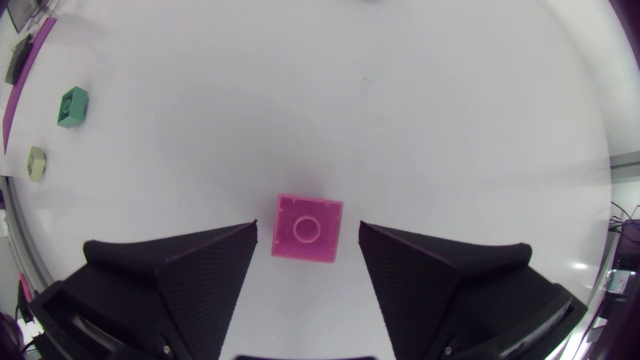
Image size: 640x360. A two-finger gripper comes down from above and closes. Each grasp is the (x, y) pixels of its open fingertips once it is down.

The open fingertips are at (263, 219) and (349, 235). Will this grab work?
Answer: Yes

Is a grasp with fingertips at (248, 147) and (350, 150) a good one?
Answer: No

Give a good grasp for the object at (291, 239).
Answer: [[258, 217], [355, 230]]

